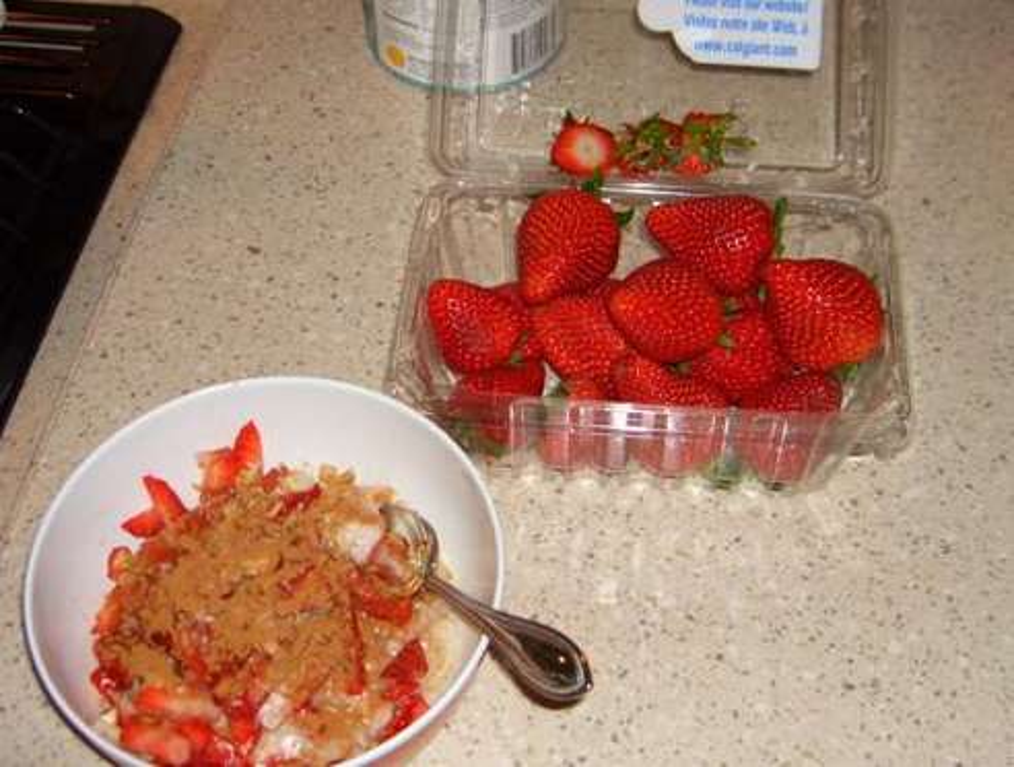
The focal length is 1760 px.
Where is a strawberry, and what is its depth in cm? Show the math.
Position in the image: (718, 238)
Opposite edges: (646, 217), (769, 254)
Apparent size = √((769 - 646)² + (254 - 217)²) = 128 px
Actual size ≈ 4.7 cm
Depth = focal length · actual size / apparent size = 1760 · 4.7 / 128 = 64.6 cm
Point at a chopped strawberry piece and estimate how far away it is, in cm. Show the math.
Position in the image: (380, 603)
Opposite edges: (349, 582), (411, 619)
Apparent size = √((411 - 349)² + (619 - 582)²) = 72 px
Actual size ≈ 2.4 cm
Depth = focal length · actual size / apparent size = 1760 · 2.4 / 72 = 58.7 cm
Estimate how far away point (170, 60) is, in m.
0.788
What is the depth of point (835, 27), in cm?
70.7
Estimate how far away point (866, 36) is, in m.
0.704
